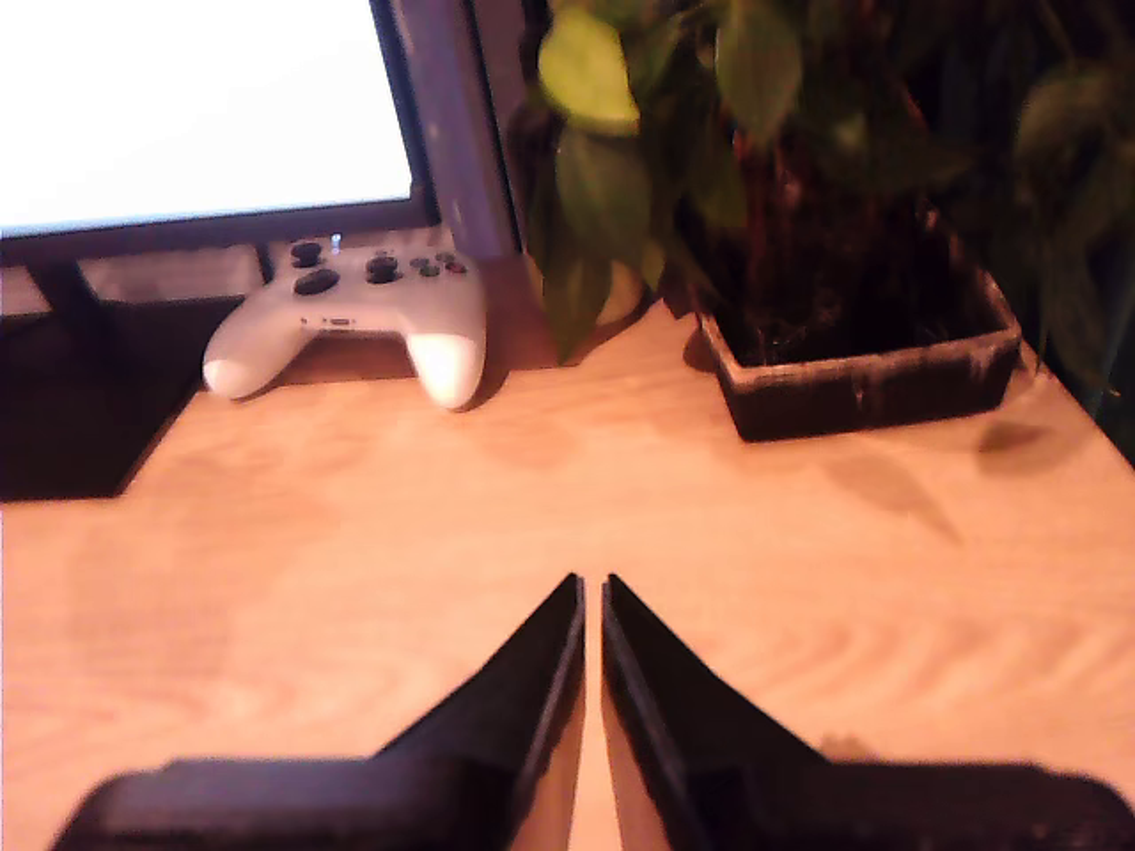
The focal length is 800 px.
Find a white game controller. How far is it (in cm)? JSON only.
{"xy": [353, 318], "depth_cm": 42.3}
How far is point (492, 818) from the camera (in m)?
0.065
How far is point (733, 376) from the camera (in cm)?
33.6
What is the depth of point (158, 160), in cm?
32.3
